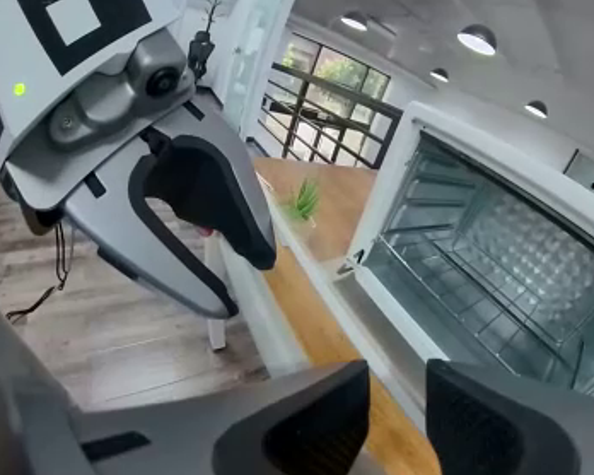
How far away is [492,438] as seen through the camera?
0.05m

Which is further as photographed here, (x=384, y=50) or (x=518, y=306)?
(x=384, y=50)

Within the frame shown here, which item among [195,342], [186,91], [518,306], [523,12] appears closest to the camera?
[186,91]

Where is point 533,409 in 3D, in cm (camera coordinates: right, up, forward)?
(5.8, -4.9, 4.2)

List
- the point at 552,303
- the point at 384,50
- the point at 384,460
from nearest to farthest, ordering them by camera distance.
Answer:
1. the point at 384,460
2. the point at 552,303
3. the point at 384,50

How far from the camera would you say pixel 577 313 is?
240 millimetres

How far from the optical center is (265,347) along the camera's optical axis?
292 millimetres

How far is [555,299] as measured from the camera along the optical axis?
278mm

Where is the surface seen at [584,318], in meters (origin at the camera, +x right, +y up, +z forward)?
(0.430, -0.136, 0.225)

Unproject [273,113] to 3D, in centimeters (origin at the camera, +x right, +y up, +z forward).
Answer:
(-42.6, 184.1, 385.7)

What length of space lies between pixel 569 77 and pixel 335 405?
229.47 inches

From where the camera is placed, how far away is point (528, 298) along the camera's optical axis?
0.32 metres

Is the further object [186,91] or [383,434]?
[383,434]

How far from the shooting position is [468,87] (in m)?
4.20

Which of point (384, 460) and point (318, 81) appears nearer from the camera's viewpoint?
point (384, 460)

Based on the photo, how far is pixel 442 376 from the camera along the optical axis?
0.264 ft

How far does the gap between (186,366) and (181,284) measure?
1.05m

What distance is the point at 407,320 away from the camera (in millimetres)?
304

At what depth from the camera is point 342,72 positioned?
18.821ft

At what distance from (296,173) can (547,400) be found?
69.1 cm

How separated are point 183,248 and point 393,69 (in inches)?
275.12

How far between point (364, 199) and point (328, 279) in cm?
34.9

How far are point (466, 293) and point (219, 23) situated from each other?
17.086 feet
